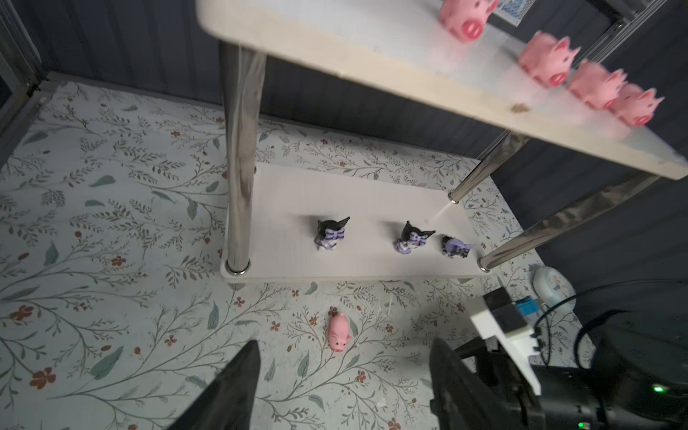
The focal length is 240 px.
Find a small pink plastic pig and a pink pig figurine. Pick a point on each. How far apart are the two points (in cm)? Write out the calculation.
Small pink plastic pig: pixel (545, 58), depth ~ 20.9 cm
Pink pig figurine: pixel (338, 333), depth ~ 35.7 cm
Offset across the image ~ 34.4 cm
Depth offset = 35.7 - 20.9 = 14.8 cm
Straight-line distance = sqrt(offset across the image**2 + depth offset**2) = sqrt(34.4**2 + 14.8**2) = 37.4 cm
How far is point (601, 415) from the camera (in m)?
0.235
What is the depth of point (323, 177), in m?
0.456
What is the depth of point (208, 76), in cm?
52.4
